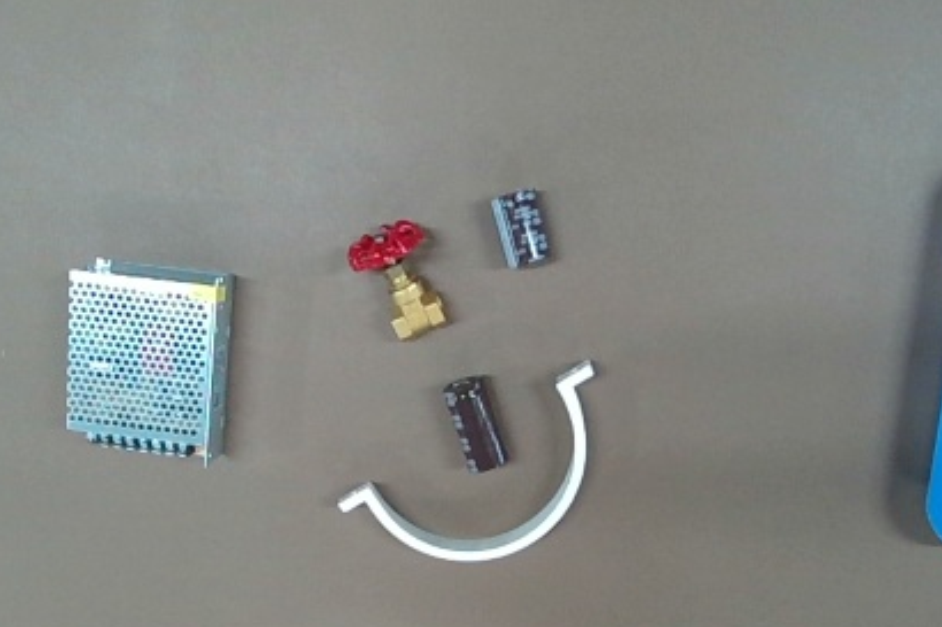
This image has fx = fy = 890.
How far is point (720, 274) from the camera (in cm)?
59.8
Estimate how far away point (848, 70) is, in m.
0.568
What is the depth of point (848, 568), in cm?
63.6
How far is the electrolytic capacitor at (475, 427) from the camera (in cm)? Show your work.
Real size ≈ 6.3 cm
Endpoints: (464, 380), (486, 469)
Size in the image = sqrt((486 - 464)^2 + (469 - 380)^2) = 92 px
Distance from the camera = focal length * real size / size in the image = 890 * 6.3 / 92 = 60.9 cm
